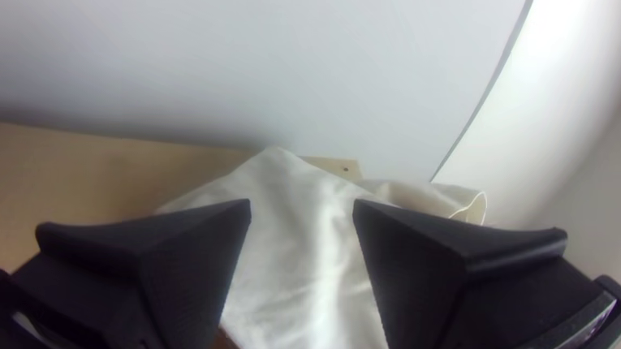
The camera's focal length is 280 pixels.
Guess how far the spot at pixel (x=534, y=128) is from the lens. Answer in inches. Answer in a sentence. In camera coordinates, the spot at pixel (x=534, y=128) has a depth of 22.6in.
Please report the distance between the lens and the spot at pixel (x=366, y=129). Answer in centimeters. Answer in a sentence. The spot at pixel (x=366, y=129) lies at roughly 49.8cm from the camera.
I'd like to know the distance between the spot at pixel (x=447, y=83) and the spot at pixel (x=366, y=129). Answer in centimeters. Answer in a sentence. In the real scene, the spot at pixel (x=447, y=83) and the spot at pixel (x=366, y=129) are separated by 17.6cm, point to point.
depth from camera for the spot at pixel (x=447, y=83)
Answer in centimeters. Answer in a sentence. The estimated depth of the spot at pixel (x=447, y=83) from the camera is 44.2cm.
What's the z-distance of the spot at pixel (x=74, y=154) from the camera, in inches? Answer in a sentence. In camera coordinates, the spot at pixel (x=74, y=154) has a depth of 10.2in.
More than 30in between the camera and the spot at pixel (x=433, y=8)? no
